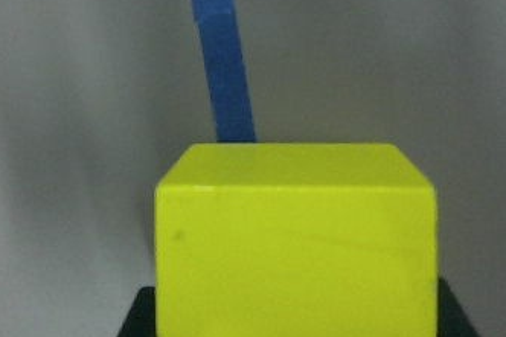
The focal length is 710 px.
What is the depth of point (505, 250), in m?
0.17
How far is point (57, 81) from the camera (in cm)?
18.2
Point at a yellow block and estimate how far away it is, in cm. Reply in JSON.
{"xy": [297, 246], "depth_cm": 12.8}
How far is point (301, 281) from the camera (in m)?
0.13
